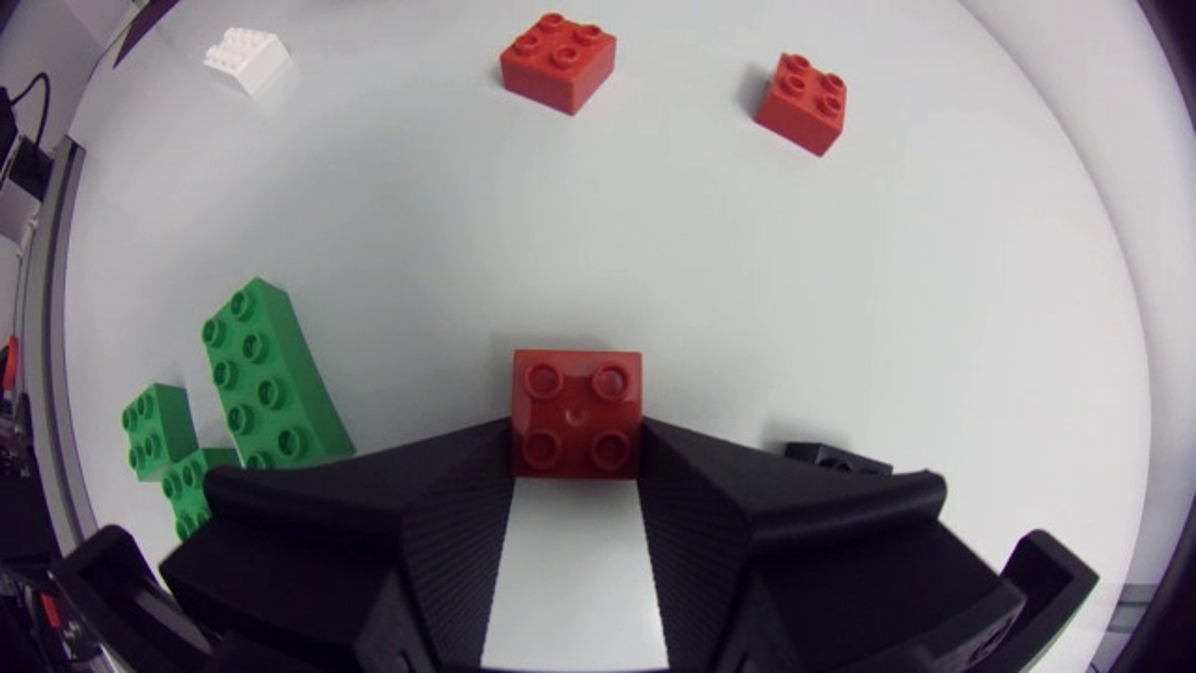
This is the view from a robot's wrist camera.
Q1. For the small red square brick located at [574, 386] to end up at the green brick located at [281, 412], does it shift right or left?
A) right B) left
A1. B

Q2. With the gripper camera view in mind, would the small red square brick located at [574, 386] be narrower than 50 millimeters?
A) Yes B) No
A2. A

